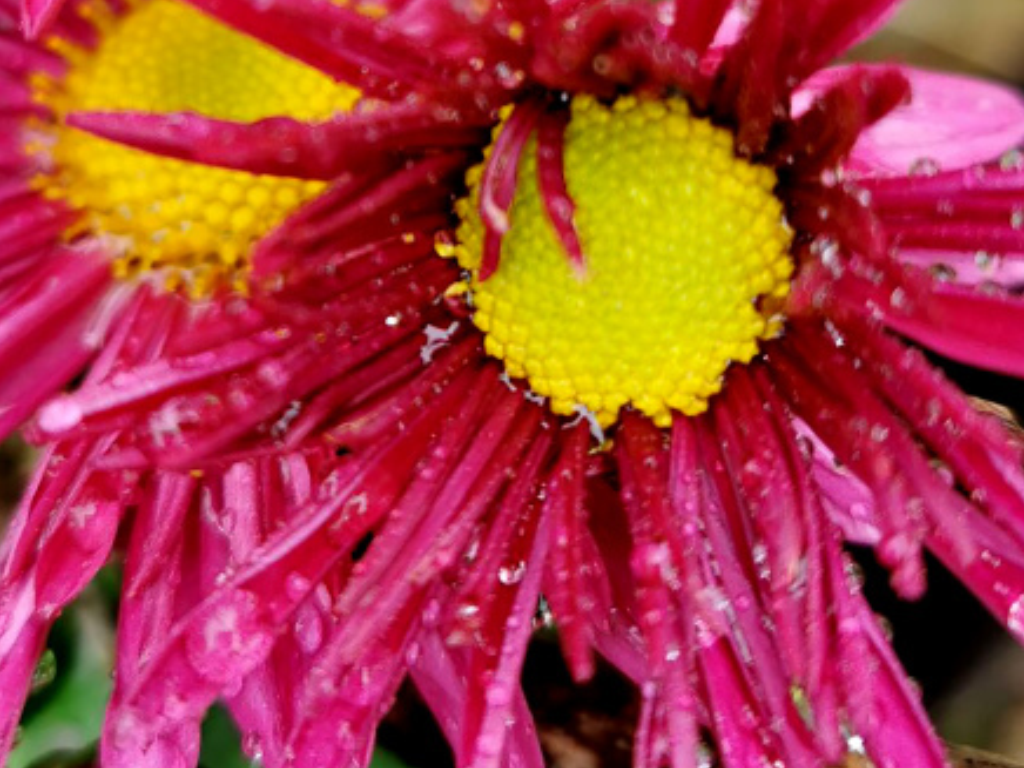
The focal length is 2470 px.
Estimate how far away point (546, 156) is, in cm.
11.8
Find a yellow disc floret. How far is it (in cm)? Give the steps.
Location: (637, 264)
Endpoints: (520, 381), (738, 158)
Size in the image = sqrt((738 - 520)^2 + (381 - 158)^2) = 312 px
Real size ≈ 1.5 cm
Distance = focal length * real size / size in the image = 2470 * 1.5 / 312 = 11.9 cm
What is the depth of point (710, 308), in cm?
11.9
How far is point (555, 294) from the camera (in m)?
0.120
